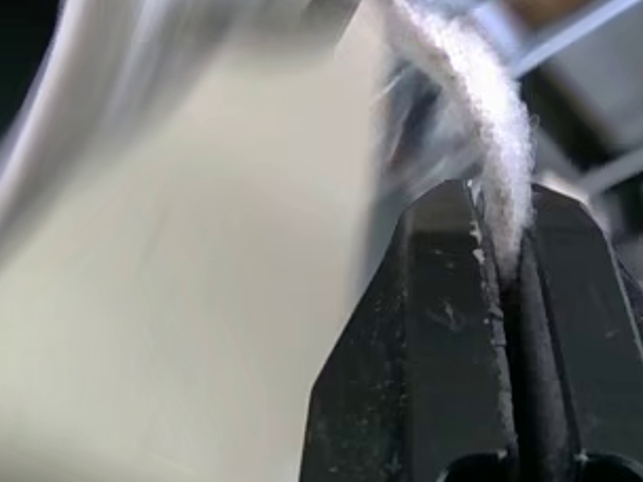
In this image, is pixel [53, 442] over 26 cm away from the camera?
Nope
which is nearer, pixel [504, 273] or pixel [81, 406]
Pixel [504, 273]
distance camera pixel [582, 373]
Measure in centimetres.
Roughly 6.1 cm
Could you estimate how far pixel [438, 313] is from the camera? Measure in centimetres.
Roughly 6.6 cm
How far does pixel [504, 273] sit from pixel [92, 419]? Measure in centimetres.
Roughly 7.0 cm
Pixel [92, 419] is how far from the camera? Measure in centimetres.
Roughly 12.1 cm
